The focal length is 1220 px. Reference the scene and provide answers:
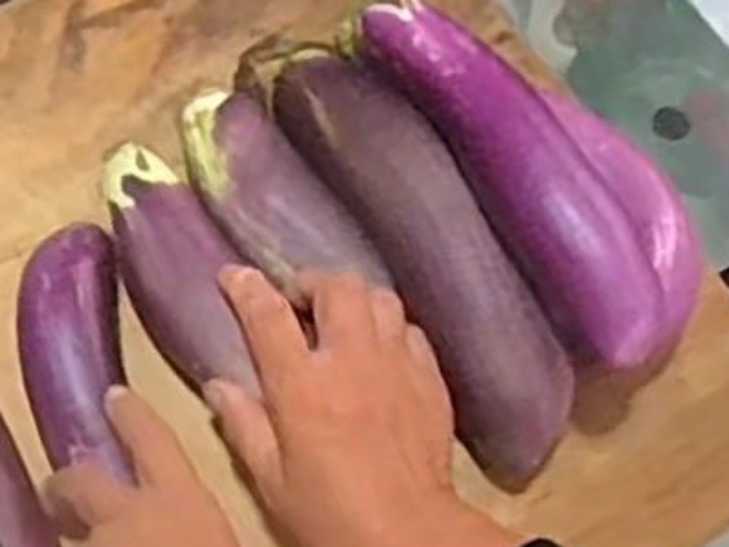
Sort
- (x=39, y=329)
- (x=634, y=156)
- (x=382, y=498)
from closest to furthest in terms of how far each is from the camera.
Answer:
(x=382, y=498)
(x=39, y=329)
(x=634, y=156)

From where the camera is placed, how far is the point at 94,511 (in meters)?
0.473

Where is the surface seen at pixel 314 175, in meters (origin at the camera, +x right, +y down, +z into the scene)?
(-0.024, -0.047, 0.588)

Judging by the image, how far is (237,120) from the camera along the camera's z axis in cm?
58.5

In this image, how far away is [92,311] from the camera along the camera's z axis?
55.2 cm

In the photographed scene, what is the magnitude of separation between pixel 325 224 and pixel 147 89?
5.47 inches

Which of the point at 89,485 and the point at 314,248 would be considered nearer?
the point at 89,485

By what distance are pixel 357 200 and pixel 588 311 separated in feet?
0.396

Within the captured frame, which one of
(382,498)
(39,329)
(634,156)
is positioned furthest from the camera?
(634,156)

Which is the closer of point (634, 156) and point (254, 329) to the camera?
point (254, 329)

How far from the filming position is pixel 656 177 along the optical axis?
1.944 feet

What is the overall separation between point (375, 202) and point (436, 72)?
0.065 meters

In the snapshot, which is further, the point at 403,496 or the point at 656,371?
the point at 656,371

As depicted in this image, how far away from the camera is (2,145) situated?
2.024 feet

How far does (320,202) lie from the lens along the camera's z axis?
57.7 centimetres

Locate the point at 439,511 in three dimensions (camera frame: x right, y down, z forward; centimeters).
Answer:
(2.9, 9.5, 49.3)

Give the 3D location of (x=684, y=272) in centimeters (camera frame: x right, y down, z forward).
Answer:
(14.2, 0.0, 58.1)

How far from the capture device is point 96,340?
54.7cm

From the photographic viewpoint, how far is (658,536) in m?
0.574

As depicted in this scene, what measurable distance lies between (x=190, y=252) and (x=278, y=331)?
0.222 feet

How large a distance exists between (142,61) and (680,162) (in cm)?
79.3

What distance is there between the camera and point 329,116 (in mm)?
594

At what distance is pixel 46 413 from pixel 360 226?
0.171m
